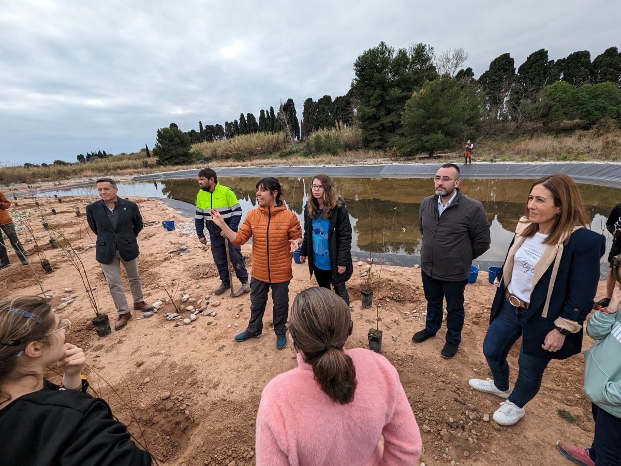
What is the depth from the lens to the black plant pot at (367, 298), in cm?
357.0
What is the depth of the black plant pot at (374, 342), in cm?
268.2
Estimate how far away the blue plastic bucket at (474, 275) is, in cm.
395.3
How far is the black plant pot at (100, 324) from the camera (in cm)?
333.2
